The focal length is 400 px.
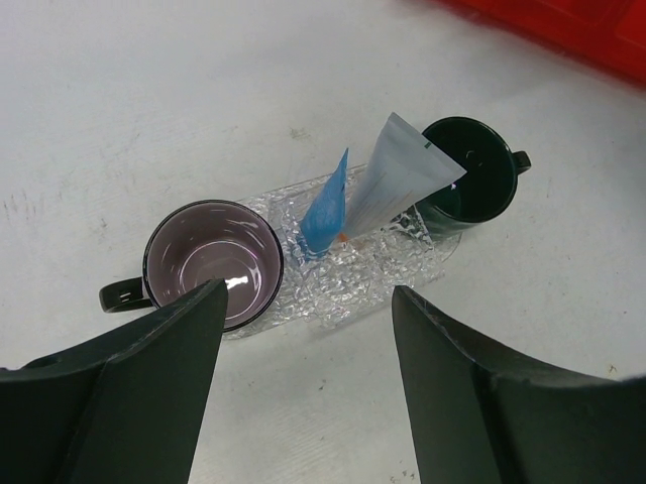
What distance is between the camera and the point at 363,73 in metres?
0.42

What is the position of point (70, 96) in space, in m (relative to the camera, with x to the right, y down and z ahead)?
(-0.228, -0.137, 0.357)

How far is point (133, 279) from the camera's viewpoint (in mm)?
256

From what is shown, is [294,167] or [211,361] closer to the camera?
[211,361]

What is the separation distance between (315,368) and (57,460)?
0.29 m

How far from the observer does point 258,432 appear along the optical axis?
324mm

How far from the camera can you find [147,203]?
13.73 inches

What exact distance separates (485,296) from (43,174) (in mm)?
416

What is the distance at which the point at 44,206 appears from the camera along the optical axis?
0.33m

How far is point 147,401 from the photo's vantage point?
0.280ft

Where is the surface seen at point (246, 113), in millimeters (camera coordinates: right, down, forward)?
(-72, -129, 383)

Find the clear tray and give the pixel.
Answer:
[389,270]

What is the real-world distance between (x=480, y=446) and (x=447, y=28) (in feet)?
1.60

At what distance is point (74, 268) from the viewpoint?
327 millimetres

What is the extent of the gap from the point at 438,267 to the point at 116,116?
332mm

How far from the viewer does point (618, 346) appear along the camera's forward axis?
15.62 inches

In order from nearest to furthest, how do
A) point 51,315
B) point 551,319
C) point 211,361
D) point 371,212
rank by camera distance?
point 211,361 < point 371,212 < point 51,315 < point 551,319

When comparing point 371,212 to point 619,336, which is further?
point 619,336
